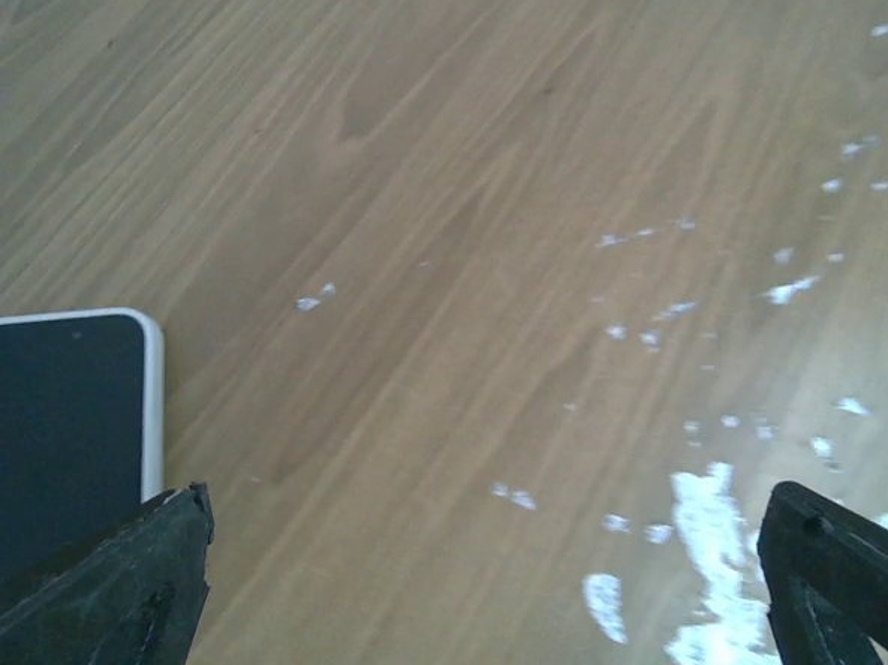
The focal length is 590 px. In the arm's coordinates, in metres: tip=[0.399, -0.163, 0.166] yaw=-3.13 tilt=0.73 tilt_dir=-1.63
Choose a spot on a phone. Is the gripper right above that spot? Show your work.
Phone: pixel (81, 372)
Going straight down, the gripper lands at: (457, 496)
Gap right in the image ≈ -0.149 m
Gap up in the image ≈ 0.049 m
Image right, in the arm's axes = (cos(yaw), sin(yaw)) = (cos(-3.13), sin(-3.13)) = (-1.000, -0.012)
Image up, in the arm's axes = (-sin(yaw), cos(yaw)) = (0.012, -1.000)
Move = gap right · image right + gap up · image up = -0.149 · (-1.000, -0.012) + 0.049 · (0.012, -1.000) = (0.150, -0.047) m
Target = tip + move = (0.399, -0.163) + (0.150, -0.047) = (0.549, -0.210) m
Length of the move = √(0.150² + (-0.047)²) = 0.157 m
Lined up (within 0.02 m)? 0.157 ≥ 0.02, so no
